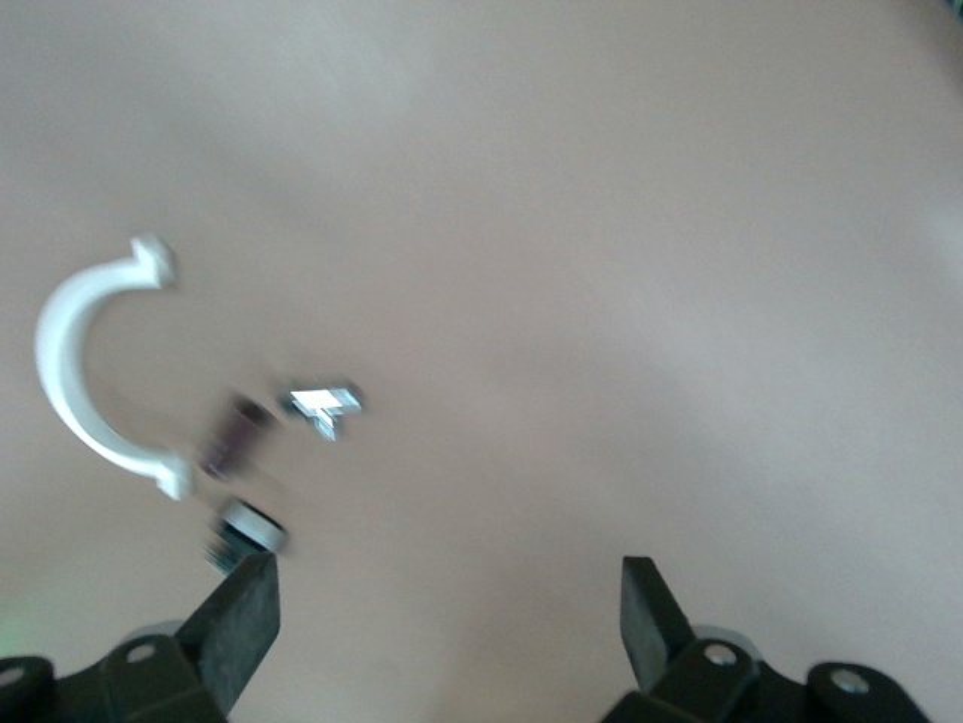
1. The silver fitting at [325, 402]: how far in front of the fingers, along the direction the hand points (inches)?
~11.3 inches
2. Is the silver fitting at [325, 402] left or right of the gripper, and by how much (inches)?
4.5 inches left
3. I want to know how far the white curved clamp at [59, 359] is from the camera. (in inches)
~17.5 inches
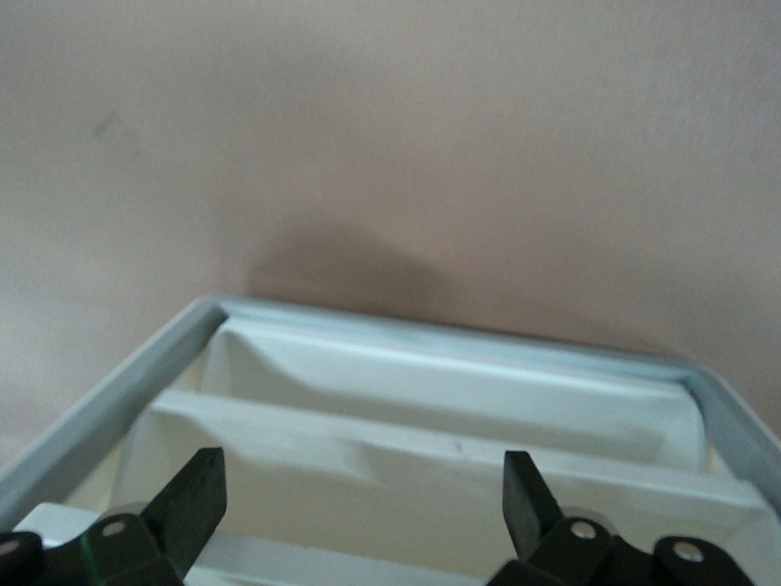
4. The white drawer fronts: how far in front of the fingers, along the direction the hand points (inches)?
~3.8 inches
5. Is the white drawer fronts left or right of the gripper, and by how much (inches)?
1.1 inches right
